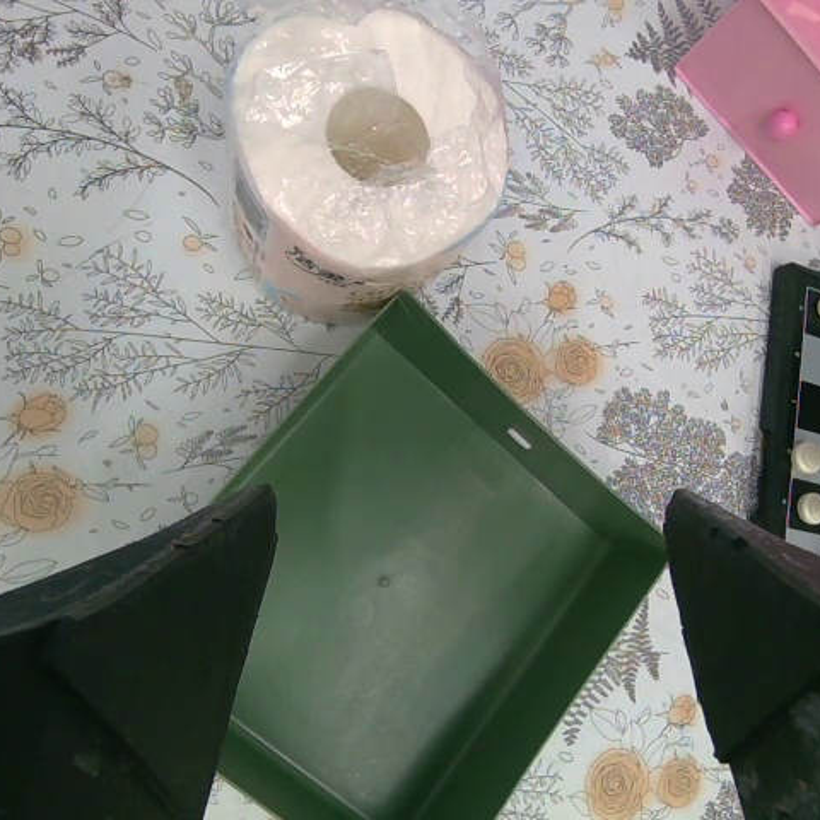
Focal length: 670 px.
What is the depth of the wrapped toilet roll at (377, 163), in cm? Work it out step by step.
Real size ≈ 10.4 cm
Edges: (236, 167), (506, 160)
Size in pixels = √((506 − 236)² + (167 − 160)²) = 270 px
Distance from the camera = focal length × real size ÷ size in pixels = 670 × 10.4 ÷ 270 = 25.8 cm
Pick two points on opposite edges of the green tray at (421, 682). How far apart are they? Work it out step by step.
Real size ≈ 19.7 cm
Edges: (238, 787), (552, 438)
Size in pixels = √((552 − 238)² + (787 − 438)²) = 469 px
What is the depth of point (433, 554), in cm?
34.8
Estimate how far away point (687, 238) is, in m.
0.43
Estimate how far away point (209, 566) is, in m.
0.11
